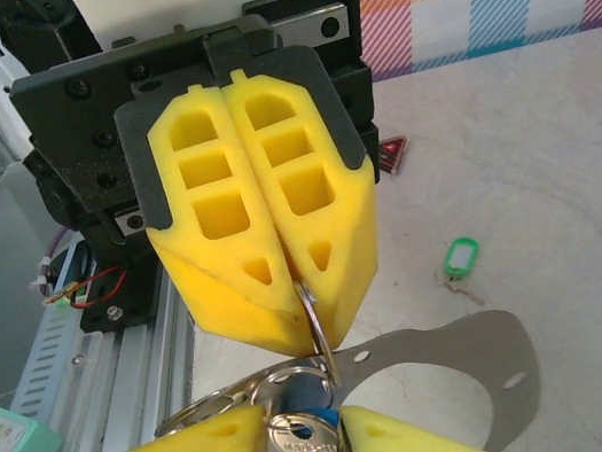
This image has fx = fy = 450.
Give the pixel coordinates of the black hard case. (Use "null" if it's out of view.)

null

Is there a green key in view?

yes

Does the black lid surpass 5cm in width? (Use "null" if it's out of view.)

null

